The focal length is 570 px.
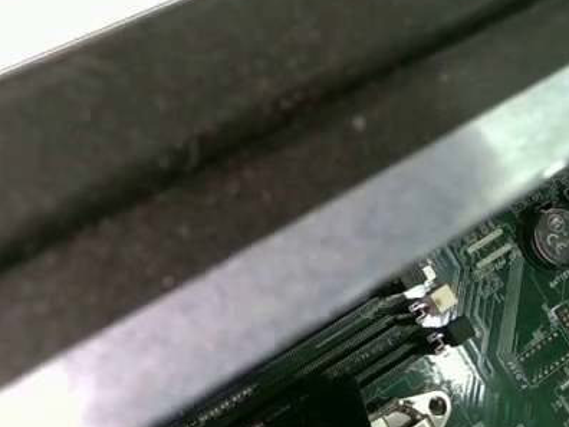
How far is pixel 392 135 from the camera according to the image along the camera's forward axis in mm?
32

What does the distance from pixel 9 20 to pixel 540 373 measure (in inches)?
8.75

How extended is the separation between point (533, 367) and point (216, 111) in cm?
18.6

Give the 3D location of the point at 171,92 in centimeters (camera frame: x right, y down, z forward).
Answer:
(-0.6, -0.6, 2.9)

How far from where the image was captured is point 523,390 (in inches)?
7.21

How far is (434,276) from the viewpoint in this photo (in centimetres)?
17.8

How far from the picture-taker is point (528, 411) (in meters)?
0.182

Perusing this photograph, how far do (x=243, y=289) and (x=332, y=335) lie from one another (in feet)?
0.499

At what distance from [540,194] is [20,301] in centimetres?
20.0

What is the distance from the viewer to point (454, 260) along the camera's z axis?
18.9cm

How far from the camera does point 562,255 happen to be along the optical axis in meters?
0.188

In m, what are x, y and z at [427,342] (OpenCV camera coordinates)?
(0.043, 0.039, 0.173)

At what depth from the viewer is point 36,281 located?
0.027 metres

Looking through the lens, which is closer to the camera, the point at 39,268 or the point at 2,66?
the point at 39,268

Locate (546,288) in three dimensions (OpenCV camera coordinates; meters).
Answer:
(0.089, 0.025, 0.191)

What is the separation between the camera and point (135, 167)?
28 mm

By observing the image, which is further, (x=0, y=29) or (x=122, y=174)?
(x=0, y=29)

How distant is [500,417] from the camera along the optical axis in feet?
0.592

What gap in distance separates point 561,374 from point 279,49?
191mm
